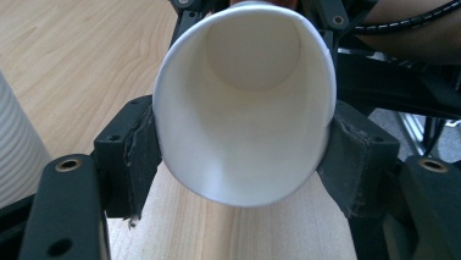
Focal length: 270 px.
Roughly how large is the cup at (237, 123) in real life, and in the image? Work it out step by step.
True span ≈ 7.0 cm
Edges: (218, 202), (268, 4)
Apparent span = √((268 - 218)² + (202 - 4)²) = 204 px
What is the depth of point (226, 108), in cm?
13.7
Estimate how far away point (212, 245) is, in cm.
18.2
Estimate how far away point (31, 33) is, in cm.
35.2
